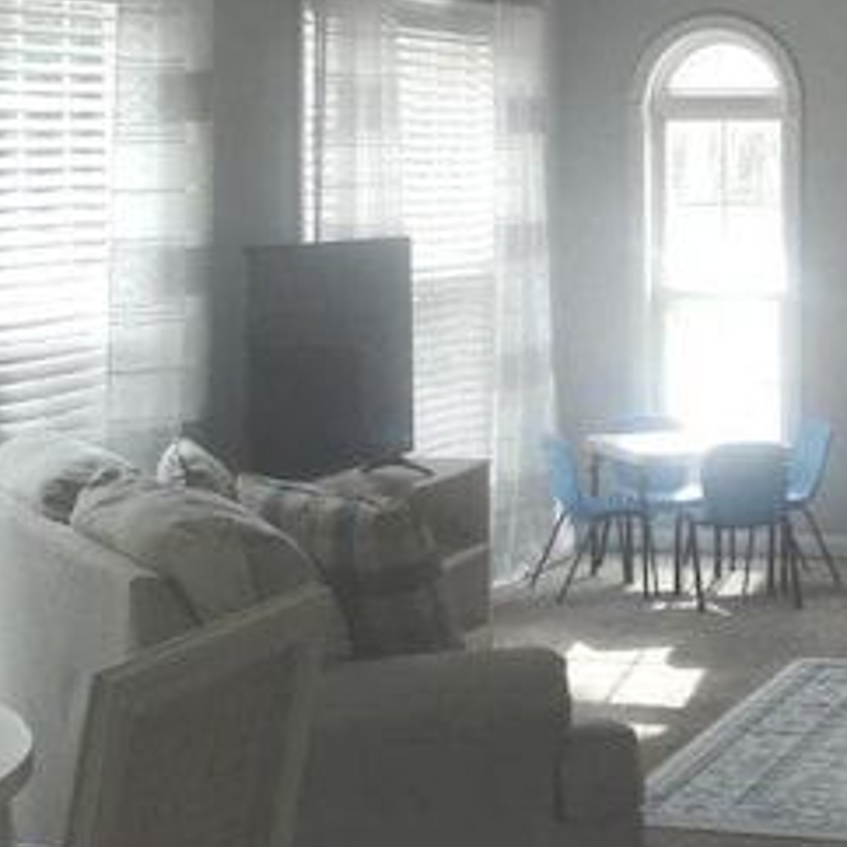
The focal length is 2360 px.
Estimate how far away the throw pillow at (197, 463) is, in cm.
559.0
